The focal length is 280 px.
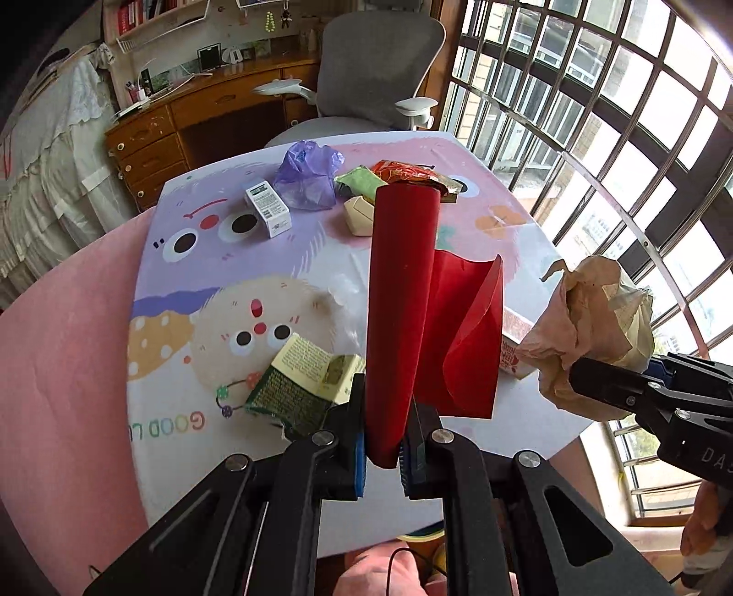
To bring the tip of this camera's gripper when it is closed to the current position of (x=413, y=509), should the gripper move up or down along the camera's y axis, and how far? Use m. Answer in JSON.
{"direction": "down", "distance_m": 0.159}

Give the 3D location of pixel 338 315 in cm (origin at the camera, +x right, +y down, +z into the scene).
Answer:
(-4.4, 0.2, 32.7)

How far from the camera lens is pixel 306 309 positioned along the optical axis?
329 mm

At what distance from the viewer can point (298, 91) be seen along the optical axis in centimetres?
86.8

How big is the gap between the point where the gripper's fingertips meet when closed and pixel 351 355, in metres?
0.159

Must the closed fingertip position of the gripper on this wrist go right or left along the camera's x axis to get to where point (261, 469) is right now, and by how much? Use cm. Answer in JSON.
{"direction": "left", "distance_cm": 3.3}

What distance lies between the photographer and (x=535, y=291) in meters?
0.376

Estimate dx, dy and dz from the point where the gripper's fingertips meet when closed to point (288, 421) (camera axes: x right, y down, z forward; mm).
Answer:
(-82, 66, 111)

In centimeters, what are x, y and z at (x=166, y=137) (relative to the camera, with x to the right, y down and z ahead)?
(-97.6, -82.0, 83.3)

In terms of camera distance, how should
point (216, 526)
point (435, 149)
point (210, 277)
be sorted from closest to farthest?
point (216, 526) < point (210, 277) < point (435, 149)

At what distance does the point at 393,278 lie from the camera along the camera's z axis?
6.7 centimetres

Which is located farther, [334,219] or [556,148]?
[556,148]

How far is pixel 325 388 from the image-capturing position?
26.3cm

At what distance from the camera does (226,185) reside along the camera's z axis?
1.455 feet

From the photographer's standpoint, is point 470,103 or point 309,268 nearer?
point 309,268

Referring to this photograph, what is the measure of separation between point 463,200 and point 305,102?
1.029m

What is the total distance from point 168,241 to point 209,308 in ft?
0.608

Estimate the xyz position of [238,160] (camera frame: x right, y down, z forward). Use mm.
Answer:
(-296, -331, 490)

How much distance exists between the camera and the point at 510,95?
63.0 centimetres

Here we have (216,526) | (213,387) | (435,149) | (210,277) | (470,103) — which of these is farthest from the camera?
(470,103)

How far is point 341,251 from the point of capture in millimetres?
376

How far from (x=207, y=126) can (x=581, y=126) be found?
4.785 feet

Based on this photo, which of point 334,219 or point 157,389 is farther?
point 334,219

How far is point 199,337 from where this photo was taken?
298 mm

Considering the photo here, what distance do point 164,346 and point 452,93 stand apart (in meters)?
1.247

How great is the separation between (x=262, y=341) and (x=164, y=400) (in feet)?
0.490

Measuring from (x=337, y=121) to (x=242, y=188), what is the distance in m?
0.834
